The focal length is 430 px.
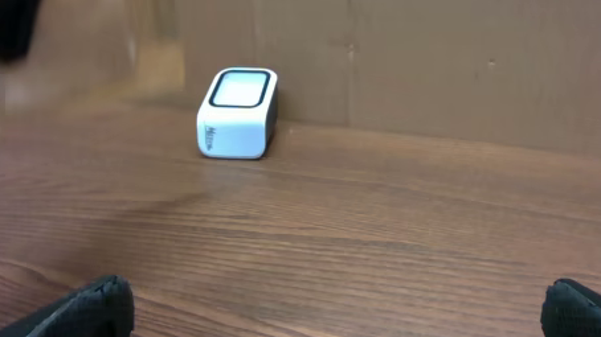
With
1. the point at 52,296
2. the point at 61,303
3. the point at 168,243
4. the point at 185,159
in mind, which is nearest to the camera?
the point at 61,303

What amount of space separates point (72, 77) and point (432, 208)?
0.695 meters

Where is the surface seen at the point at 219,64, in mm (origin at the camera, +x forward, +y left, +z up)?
(690, 128, 167)

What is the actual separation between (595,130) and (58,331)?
2.083ft

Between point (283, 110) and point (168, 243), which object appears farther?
point (283, 110)

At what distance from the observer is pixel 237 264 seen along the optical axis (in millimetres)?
392

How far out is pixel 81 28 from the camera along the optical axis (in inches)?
29.69

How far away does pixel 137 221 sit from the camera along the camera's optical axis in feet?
1.506

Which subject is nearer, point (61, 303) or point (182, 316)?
point (61, 303)

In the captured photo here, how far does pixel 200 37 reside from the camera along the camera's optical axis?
0.680m

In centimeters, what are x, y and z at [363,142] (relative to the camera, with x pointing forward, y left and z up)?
(61.0, -9.1, 3.8)

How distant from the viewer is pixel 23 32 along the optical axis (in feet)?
0.777

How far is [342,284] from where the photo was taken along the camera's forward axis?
1.200 ft

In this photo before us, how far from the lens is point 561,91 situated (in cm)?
52.7

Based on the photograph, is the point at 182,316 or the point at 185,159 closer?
the point at 182,316

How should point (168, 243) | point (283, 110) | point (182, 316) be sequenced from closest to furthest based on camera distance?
point (182, 316) → point (168, 243) → point (283, 110)

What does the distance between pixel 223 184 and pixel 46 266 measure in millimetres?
187

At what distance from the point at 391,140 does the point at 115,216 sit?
1.193 feet

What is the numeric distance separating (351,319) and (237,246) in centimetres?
13.5

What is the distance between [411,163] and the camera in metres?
0.549

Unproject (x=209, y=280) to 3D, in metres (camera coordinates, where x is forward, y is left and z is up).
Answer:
(0.377, 0.075, -0.094)

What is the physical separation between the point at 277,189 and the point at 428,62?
0.273m

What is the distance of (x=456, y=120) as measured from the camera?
596 millimetres
